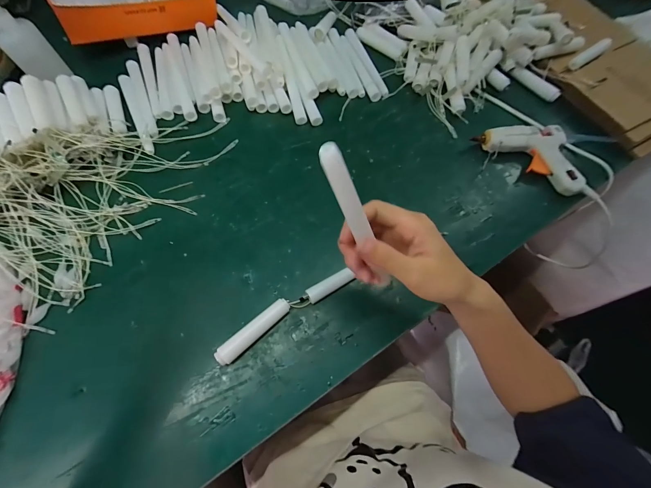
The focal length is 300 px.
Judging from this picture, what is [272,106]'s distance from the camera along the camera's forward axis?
44.3cm

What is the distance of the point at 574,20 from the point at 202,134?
26.34 inches

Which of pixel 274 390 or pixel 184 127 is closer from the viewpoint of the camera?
pixel 274 390

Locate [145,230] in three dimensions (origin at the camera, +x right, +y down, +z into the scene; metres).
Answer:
(-0.225, -0.017, 0.374)

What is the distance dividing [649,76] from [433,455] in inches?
24.01

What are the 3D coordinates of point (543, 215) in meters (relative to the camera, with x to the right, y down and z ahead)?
(0.283, -0.037, 0.391)

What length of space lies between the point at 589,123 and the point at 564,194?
15.0cm

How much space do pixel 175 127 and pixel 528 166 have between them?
49.5 cm

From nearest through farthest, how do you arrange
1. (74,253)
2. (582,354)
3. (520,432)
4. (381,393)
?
1. (520,432)
2. (74,253)
3. (381,393)
4. (582,354)

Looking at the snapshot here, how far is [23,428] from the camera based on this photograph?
0.961 feet

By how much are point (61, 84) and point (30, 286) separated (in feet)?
0.875

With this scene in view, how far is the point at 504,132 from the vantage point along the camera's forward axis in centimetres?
40.9

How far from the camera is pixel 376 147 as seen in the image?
0.430 metres

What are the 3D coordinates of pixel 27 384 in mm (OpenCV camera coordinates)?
(-307, 145, 308)

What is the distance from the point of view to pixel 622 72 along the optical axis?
0.453 meters

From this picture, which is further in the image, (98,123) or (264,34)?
(264,34)

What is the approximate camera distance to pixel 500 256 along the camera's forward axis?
358 millimetres

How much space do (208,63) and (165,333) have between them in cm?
39.4

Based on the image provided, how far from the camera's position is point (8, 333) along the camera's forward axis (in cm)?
31.4

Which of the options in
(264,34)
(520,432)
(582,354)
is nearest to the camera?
(520,432)

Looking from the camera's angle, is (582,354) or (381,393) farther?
(582,354)

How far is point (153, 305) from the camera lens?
34.1cm

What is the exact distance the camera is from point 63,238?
14.16 inches
